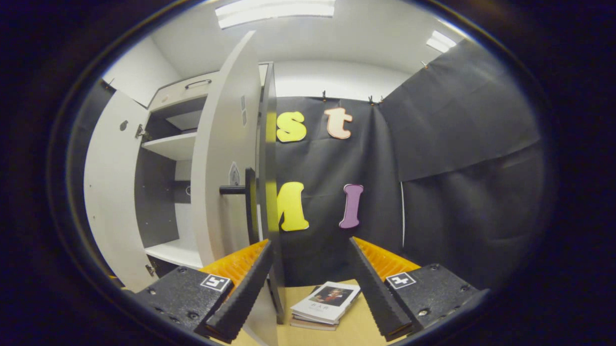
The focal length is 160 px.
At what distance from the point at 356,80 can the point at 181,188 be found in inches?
59.74

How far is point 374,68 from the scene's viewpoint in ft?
3.873

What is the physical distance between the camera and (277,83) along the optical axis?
3.523 ft

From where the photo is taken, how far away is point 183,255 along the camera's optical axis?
1.233 feet

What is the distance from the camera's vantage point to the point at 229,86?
14.0 cm

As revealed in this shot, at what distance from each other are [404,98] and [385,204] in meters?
0.737

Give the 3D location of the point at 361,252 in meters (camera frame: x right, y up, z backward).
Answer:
(0.045, -0.074, -0.112)

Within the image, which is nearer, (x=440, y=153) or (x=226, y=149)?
(x=226, y=149)

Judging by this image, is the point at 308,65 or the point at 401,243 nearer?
the point at 401,243

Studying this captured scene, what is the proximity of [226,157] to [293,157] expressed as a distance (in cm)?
71.1

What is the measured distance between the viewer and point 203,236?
0.095 meters

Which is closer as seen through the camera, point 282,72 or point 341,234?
point 341,234

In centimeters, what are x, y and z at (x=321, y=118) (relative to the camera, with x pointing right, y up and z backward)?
(9.1, 40.2, -97.6)

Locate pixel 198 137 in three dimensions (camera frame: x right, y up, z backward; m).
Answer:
(-0.092, 0.035, -0.108)

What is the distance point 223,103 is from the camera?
0.439 ft

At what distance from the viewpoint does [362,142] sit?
91.5 centimetres

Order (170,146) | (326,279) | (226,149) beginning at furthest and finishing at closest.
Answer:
(326,279)
(170,146)
(226,149)

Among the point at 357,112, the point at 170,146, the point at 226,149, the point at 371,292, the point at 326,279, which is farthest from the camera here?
the point at 357,112

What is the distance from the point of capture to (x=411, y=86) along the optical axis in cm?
65.8

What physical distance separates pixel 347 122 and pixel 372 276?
1.018 metres

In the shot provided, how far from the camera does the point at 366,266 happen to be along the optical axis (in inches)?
3.53

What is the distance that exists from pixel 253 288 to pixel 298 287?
2.968ft

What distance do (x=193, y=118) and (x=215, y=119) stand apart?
57.4 centimetres
